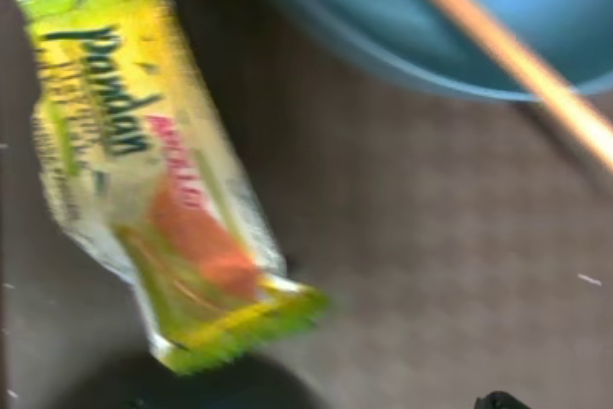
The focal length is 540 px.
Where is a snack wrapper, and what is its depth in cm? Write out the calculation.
Pixel: (149, 193)
Edges: (52, 212), (222, 128)
Size in the image = sqrt((222 - 52)^2 + (212 - 128)^2) = 190 px
True size ≈ 5.9 cm
Depth = focal length * true size / size in the image = 540 * 5.9 / 190 = 16.8 cm
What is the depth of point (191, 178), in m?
0.171
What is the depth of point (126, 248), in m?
0.165
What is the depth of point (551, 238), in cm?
22.1
